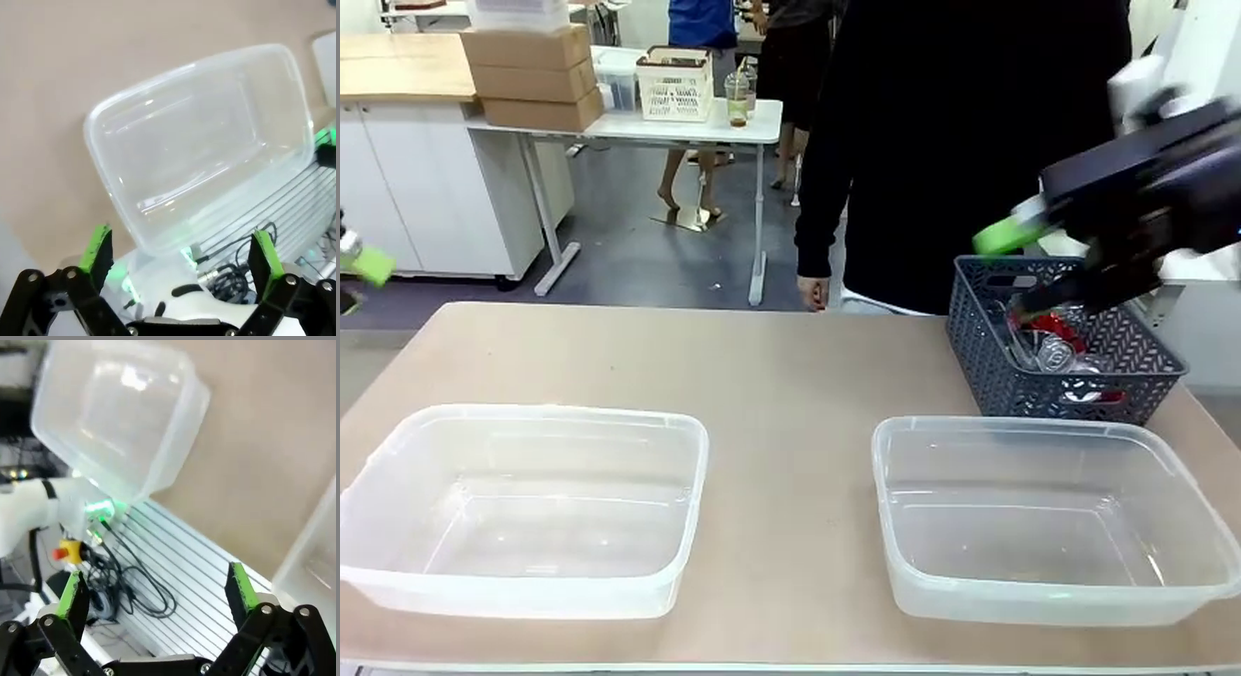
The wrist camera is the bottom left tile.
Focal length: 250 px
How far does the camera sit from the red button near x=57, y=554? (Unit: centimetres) approx. 75.7 cm
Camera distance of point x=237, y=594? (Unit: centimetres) approx. 11.5 cm
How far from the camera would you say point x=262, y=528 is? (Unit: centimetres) approx. 34.1 cm
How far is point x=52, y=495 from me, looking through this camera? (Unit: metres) approx. 0.548 m
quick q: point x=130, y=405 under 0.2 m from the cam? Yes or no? no
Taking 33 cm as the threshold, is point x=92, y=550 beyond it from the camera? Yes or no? yes
